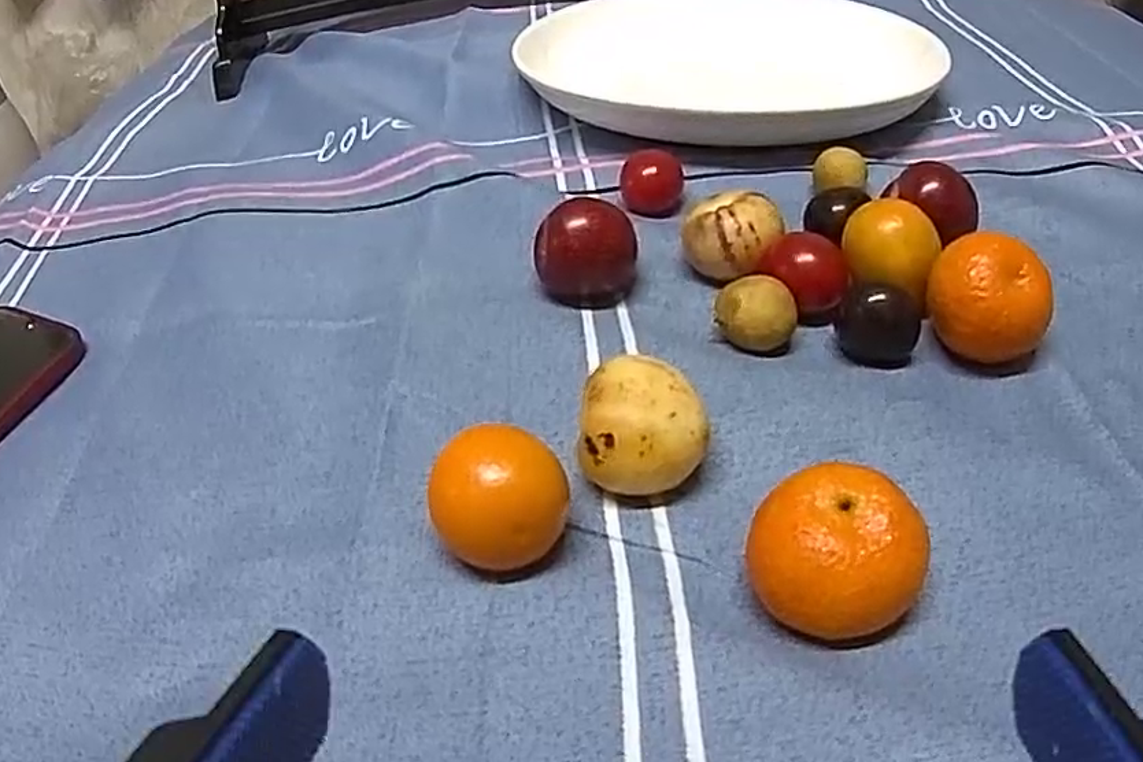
The breadth of the speckled yellow pear-like fruit is about 3.6cm.
The estimated depth of the white plate from the camera is 49.5cm.
Looking through the camera, the speckled yellow pear-like fruit is about 22.1cm away.
